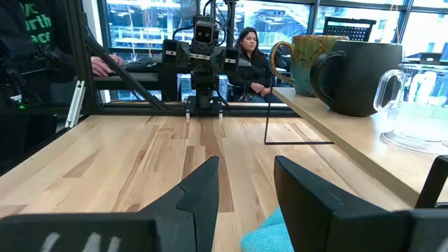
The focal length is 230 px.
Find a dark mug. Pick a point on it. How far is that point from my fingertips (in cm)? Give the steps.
Where the fingertips would meet: pixel (250, 164), depth ≈ 10.9 cm
Dark mug: pixel (348, 68), depth ≈ 31.5 cm
Ahead = object depth - fingertip depth = 31.5 - 10.9 = 20.6 cm
Right of the fingertips ≈ 15.9 cm
Down from the fingertips ≈ -9.9 cm
Straight-line distance = √(ahead² + right² + down²) = √(20.6² + 15.9² + (-9.9)²) = 27.8 cm
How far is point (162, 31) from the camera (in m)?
3.403
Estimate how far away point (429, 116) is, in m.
0.241
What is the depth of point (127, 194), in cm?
37.6
